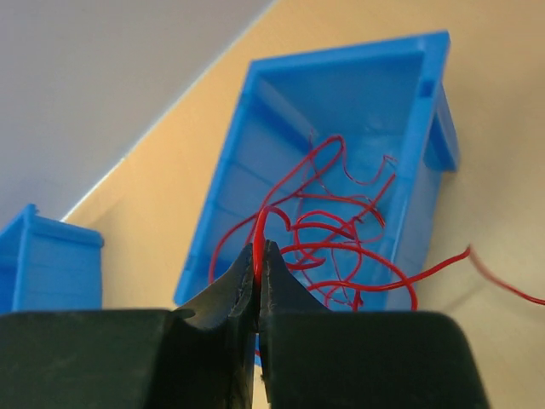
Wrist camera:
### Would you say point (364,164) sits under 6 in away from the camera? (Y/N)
N

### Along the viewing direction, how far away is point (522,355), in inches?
~9 in

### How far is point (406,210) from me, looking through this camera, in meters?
~0.18 m

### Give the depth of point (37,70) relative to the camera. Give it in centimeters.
~43 cm

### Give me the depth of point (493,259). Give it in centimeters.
~24 cm

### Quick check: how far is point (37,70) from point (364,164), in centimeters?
~43 cm

